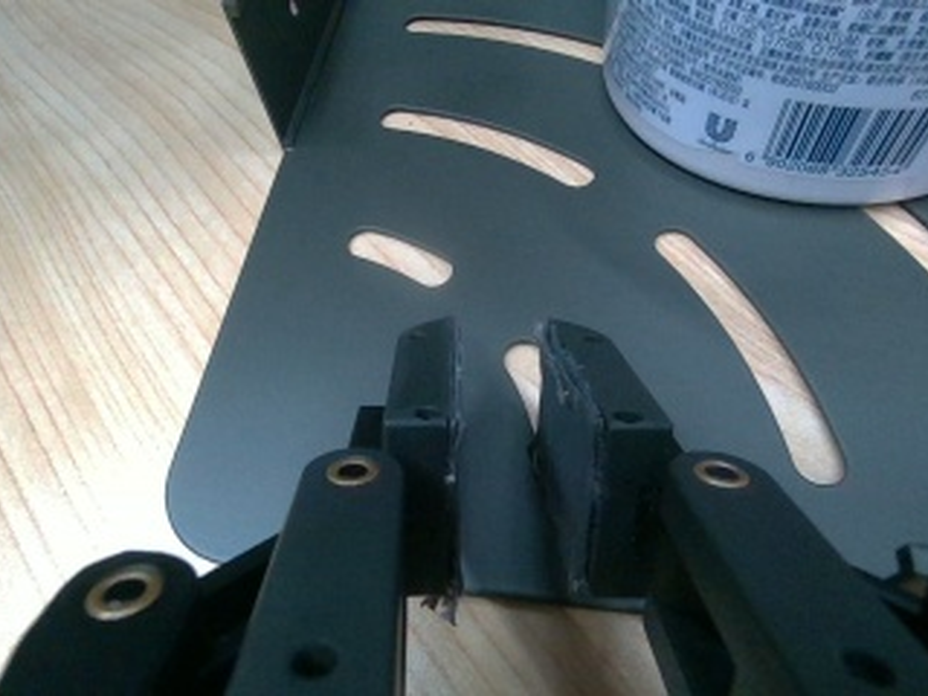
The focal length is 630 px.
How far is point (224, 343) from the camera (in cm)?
12.8
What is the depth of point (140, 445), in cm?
12.0
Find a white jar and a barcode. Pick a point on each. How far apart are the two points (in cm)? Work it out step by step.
White jar: at (842, 102), depth ≈ 10.5 cm
Barcode: at (827, 137), depth ≈ 11.1 cm
Difference in the image plane ≈ 0.4 cm
Depth difference = 11.1 − 10.5 = 0.6 cm
Straight-line distance = √(difference in the image plane² + depth difference²) = √(0.4² + 0.6²) = 0.7 cm
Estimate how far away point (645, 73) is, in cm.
12.9
